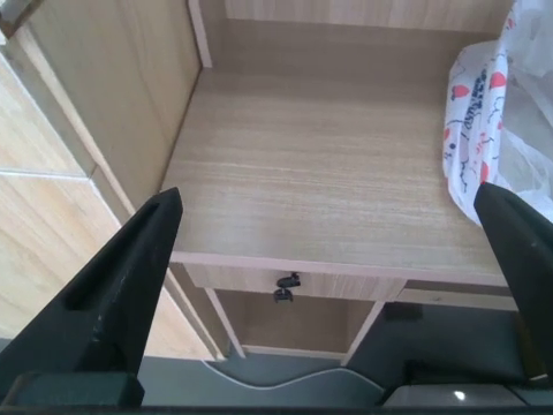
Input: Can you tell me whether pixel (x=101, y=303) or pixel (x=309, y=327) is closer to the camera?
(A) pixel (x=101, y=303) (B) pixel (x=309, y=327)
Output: A
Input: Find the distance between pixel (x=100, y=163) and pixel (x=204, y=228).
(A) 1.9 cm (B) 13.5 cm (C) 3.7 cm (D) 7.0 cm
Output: B
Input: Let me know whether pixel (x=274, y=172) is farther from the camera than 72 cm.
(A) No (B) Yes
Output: A
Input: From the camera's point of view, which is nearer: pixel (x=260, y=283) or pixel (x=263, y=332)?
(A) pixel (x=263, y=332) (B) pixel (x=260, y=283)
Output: B
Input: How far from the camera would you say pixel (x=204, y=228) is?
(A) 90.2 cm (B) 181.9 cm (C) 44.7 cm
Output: C
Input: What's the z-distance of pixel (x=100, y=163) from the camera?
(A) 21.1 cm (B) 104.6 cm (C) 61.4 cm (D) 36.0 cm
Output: D
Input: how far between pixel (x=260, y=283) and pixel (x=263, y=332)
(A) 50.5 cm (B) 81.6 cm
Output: A
